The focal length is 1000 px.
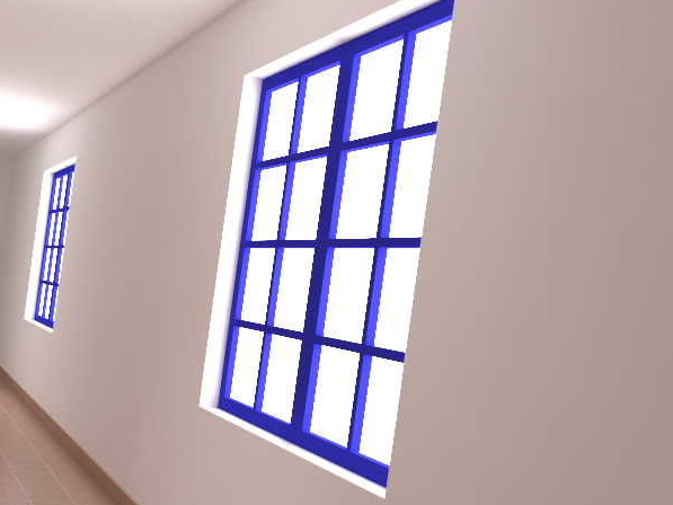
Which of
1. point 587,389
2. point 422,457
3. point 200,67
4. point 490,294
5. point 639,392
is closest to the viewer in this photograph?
point 639,392

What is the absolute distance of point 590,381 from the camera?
6.68ft

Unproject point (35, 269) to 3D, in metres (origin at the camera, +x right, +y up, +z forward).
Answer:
(-2.90, -0.16, 9.44)

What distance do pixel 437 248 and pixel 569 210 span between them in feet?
1.72

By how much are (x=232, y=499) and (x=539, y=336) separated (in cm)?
187

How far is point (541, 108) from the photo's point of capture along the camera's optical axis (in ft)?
7.65

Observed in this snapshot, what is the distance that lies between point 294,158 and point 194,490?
4.76ft

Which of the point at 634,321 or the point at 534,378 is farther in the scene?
the point at 534,378

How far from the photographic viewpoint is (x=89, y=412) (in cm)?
619

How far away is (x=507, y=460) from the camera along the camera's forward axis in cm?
223

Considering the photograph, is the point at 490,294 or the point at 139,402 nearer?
the point at 490,294

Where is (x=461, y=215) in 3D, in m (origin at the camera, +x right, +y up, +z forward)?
(0.31, 0.09, 2.57)

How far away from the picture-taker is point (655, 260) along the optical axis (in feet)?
6.33

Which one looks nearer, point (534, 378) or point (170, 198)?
point (534, 378)

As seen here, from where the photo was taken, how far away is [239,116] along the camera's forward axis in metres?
4.30

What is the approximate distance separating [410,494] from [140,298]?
123 inches

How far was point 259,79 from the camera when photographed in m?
4.35

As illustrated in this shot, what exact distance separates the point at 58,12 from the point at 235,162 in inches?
58.2

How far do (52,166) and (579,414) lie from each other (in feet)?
25.3

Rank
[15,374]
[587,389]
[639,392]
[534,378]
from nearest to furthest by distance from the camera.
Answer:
[639,392] → [587,389] → [534,378] → [15,374]

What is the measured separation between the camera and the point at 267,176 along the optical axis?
14.3ft

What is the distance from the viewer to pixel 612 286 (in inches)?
79.7

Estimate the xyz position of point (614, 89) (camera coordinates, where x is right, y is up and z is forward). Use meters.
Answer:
(0.56, 0.33, 2.12)
